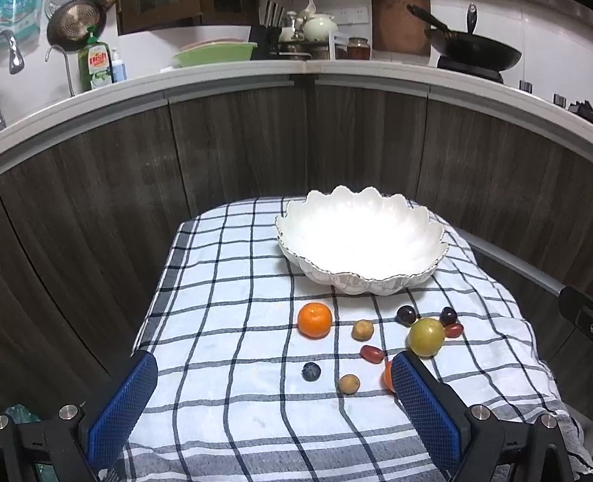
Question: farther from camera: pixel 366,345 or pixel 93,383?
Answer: pixel 93,383

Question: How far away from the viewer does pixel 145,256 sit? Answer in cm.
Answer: 60.4

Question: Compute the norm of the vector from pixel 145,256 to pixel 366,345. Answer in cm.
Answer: 53.5

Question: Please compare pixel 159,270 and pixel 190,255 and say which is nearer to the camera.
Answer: pixel 190,255

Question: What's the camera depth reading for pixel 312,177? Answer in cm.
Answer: 93.9

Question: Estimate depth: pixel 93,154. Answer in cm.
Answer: 43.0

